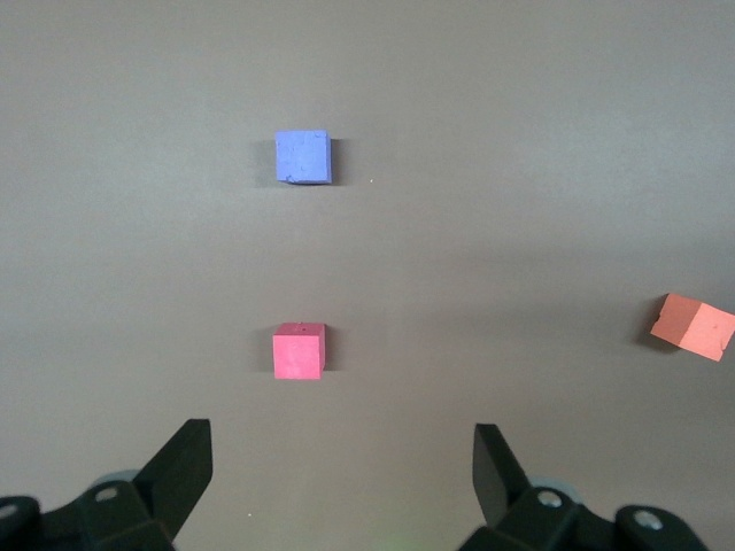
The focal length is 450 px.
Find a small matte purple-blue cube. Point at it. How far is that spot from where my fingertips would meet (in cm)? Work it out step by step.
Where the fingertips would meet: at (343, 448), depth ≈ 16.4 cm
Small matte purple-blue cube: at (302, 149), depth ≈ 52.9 cm
Ahead = object depth - fingertip depth = 52.9 - 16.4 = 36.5 cm
Right of the fingertips ≈ -7.1 cm
Down from the fingertips ≈ -21.8 cm
Total distance = √(ahead² + right² + down²) = √(36.5² + (-7.1)² + (-21.8)²) = 43.1 cm
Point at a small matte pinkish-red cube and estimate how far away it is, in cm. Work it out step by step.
Position in the image: (300, 358)
Edges: (299, 323), (299, 378)
Span in pixels = 378 - 323 = 55 px
Actual span ≈ 7.5 cm
Depth = focal length × actual span / span in pixels = 450 × 7.5 / 55 = 61.4 cm
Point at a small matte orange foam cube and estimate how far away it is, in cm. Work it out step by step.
Position in the image: (690, 324)
Edges: (686, 348), (704, 303)
Span in pixels = √((704 - 686)² + (348 - 303)²) = 48 px
Actual span ≈ 6.1 cm
Depth = focal length × actual span / span in pixels = 450 × 6.1 / 48 = 57.2 cm
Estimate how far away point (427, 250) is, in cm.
60.9
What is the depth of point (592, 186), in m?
0.593
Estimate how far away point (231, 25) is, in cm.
56.1
